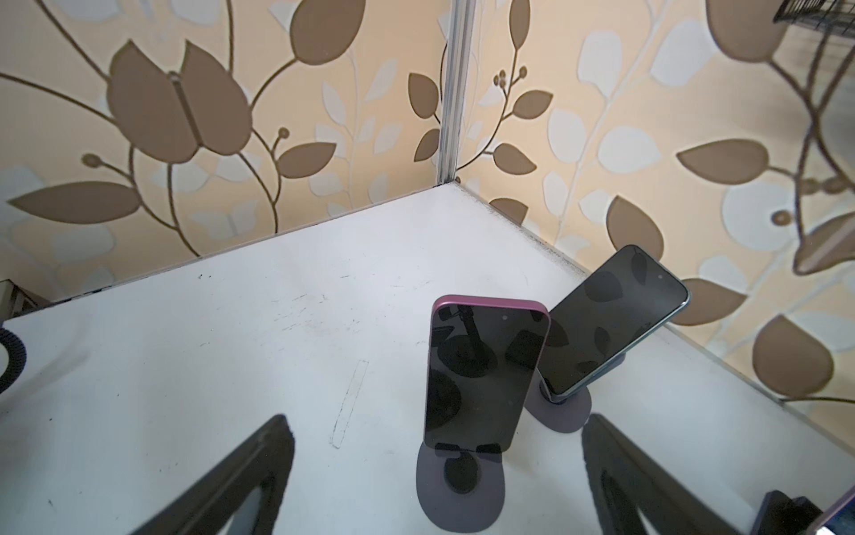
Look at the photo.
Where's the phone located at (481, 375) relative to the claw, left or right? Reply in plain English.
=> In this image, the phone located at (481, 375) sits on the gripper's right.
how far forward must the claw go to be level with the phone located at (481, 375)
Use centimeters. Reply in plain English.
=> The remaining forward travel before the fingers are even with the phone located at (481, 375) is 8.7 cm.
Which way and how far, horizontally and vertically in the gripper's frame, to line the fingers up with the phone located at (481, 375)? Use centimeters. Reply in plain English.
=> To center the phone located at (481, 375) on the tool axis, the gripper moves 3.1 cm right and 7.1 cm down.
